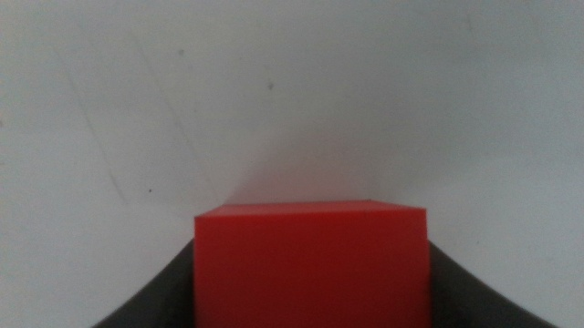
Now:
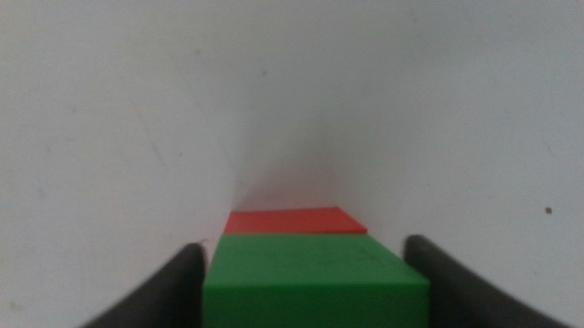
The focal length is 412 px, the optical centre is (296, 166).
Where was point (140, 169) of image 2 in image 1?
[86, 194]
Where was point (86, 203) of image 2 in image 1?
[7, 238]
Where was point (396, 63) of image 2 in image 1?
[442, 71]
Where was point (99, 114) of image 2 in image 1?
[31, 113]
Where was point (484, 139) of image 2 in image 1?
[543, 176]
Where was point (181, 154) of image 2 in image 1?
[146, 175]
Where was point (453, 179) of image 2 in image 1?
[502, 225]
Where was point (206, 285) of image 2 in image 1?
on the gripper
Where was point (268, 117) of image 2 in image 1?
[270, 132]
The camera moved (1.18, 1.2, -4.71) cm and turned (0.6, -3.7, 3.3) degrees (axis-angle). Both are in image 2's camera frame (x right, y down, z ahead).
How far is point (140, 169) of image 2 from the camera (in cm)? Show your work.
Same point in image 1: (86, 194)
Lens distortion: small
With the camera's turn undone = (86, 194) rotated by (-0.6, 3.7, -3.3) degrees = (120, 208)
Shift in y = 208 − 169 = 39 px
Pixels from centre = 208 − 166 = 42 px
Depth = (focal length × move down − pixels from centre × move ahead) / shift = (412 × 1.2 − 42 × (-4.71)) / 39 = (494.4 − (-197.82)) / 39 = 692.22 / 39 = 17.7 cm
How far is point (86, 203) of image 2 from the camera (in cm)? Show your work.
Same point in image 1: (7, 238)
Lens distortion: small
With the camera's turn undone = (7, 238) rotated by (-0.6, 3.7, -3.3) degrees = (49, 255)
Shift in y = 255 − 203 = 52 px
Pixels from centre = 255 − 166 = 89 px
Depth = (focal length × move down − pixels from centre × move ahead) / shift = (412 × 1.2 − 89 × (-4.71)) / 52 = (494.4 − (-419.19)) / 52 = 913.59 / 52 = 17.6 cm
